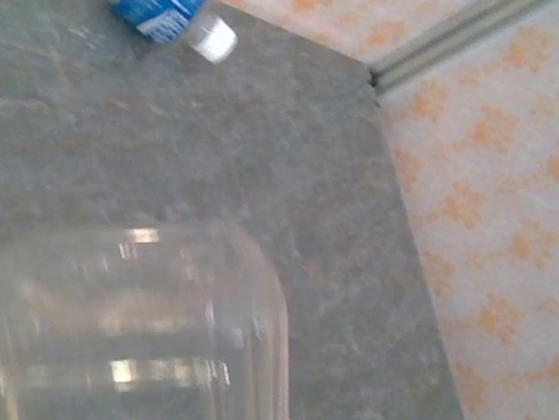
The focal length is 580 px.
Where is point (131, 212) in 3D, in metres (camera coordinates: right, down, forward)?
(-0.100, 0.001, 0.383)

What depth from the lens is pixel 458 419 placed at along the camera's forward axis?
60.7cm

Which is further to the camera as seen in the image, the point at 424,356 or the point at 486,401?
the point at 486,401

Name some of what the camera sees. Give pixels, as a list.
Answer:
- clear bottle (121, 397)

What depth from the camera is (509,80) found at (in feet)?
2.29

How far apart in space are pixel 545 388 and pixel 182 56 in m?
0.51

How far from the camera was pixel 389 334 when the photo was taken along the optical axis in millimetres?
565

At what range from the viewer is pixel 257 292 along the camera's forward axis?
17.27 inches

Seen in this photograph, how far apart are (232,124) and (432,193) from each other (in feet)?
1.14

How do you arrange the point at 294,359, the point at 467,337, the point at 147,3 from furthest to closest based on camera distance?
the point at 467,337
the point at 294,359
the point at 147,3

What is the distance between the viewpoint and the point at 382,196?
651mm

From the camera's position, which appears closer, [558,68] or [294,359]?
[294,359]

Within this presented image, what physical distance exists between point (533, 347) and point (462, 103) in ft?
0.98

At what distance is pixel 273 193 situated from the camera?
50.5 centimetres

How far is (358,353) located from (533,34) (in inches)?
16.62

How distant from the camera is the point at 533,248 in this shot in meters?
0.66

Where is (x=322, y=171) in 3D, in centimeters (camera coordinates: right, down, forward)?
(4.1, -3.7, 57.7)

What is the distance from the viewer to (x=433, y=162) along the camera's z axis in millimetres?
752
